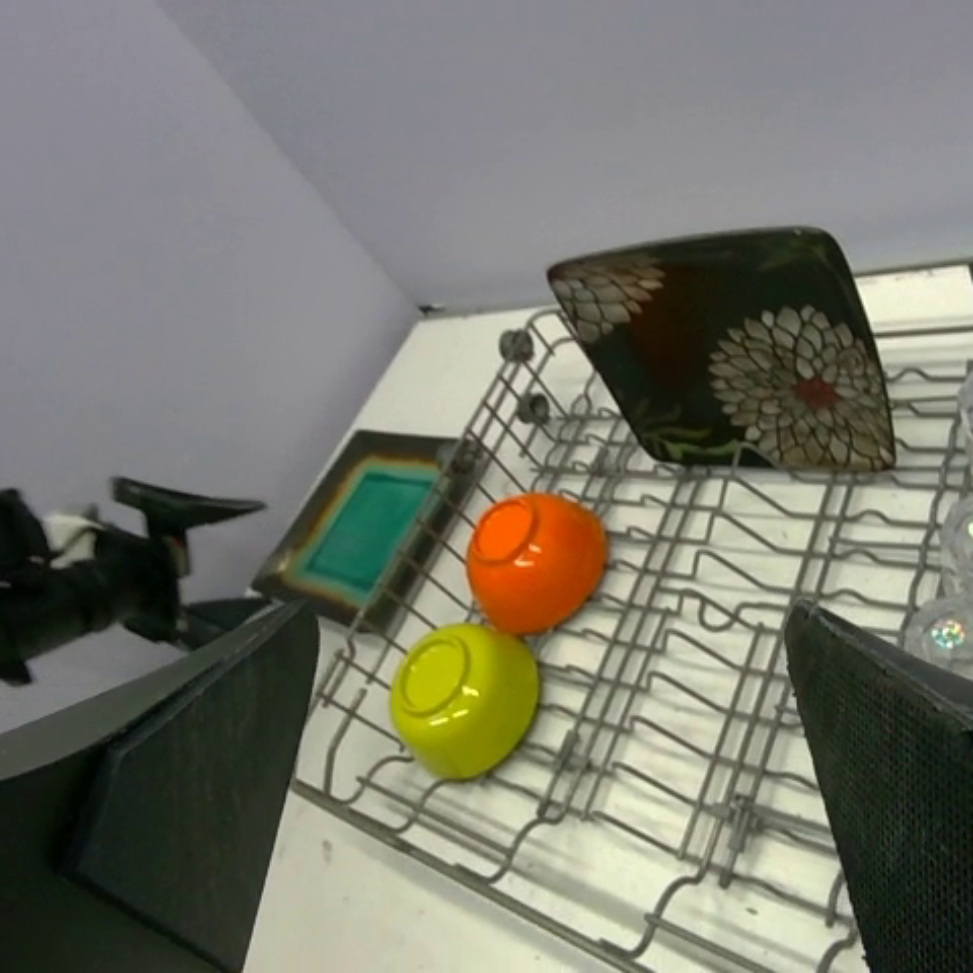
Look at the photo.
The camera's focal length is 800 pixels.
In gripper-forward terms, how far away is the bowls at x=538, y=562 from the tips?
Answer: 247 millimetres.
